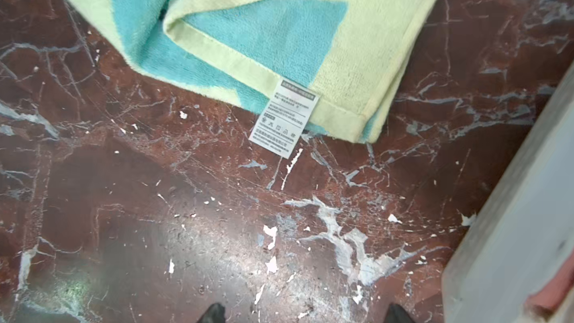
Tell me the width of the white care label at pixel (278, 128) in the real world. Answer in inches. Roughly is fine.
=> Maybe 1 inch.
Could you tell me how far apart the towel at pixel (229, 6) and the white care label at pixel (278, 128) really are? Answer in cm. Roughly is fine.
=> About 8 centimeters apart.
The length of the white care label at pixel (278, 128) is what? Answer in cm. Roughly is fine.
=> Maybe 5 centimeters.
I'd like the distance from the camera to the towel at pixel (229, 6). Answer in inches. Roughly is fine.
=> The towel at pixel (229, 6) sits about 7 inches away.
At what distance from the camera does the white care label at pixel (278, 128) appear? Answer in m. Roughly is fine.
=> Depth: 0.19 meters.
